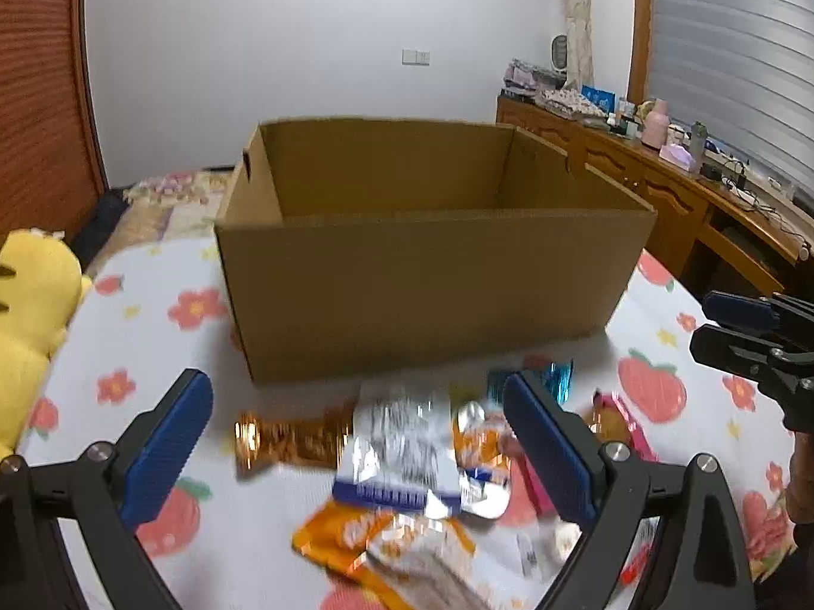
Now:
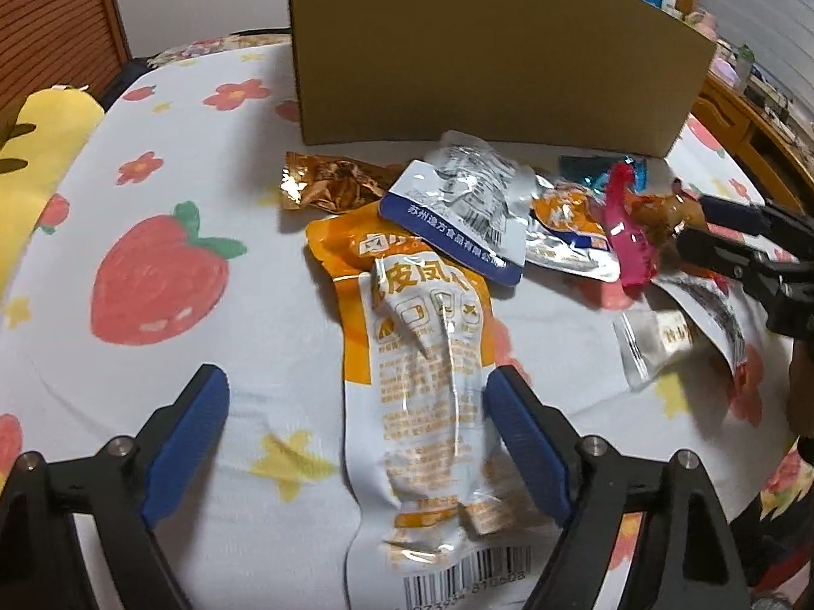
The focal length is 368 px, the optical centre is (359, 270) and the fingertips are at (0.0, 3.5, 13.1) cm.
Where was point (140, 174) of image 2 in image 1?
[116, 395]
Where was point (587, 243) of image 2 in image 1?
[488, 478]
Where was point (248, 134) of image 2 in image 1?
[207, 366]
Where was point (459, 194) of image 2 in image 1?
[392, 460]
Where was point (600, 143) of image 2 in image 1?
[534, 341]
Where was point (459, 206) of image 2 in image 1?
[395, 469]
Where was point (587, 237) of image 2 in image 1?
[489, 473]
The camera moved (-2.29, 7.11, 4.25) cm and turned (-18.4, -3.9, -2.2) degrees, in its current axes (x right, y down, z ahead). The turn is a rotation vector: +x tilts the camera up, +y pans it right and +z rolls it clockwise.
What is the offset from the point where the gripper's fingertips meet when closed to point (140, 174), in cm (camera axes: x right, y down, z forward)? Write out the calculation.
Match in image 1: (116, 395)
Lens distortion: too large to triangulate
Estimated depth: about 19.4 cm
Right of the camera: about -13.7 cm
Down from the camera: about -6.0 cm
From the fingertips = (right, down, depth) - fingertips = (-13.7, -6.0, 19.4) - (0.0, 3.5, 13.1) = (-13.7, -9.5, 6.3) cm
Is that point where the fingertips would close? no
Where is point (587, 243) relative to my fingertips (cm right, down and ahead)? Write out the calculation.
Match in image 1: (488, 478)
Lens distortion: too large to triangulate
Estimated depth: about 14.8 cm
Right of the camera: about 10.7 cm
Down from the camera: about -1.3 cm
From the fingertips = (right, down, depth) - fingertips = (10.7, -1.3, 14.8) - (0.0, 3.5, 13.1) = (10.7, -4.8, 1.7) cm
Is that point where the fingertips would close? no
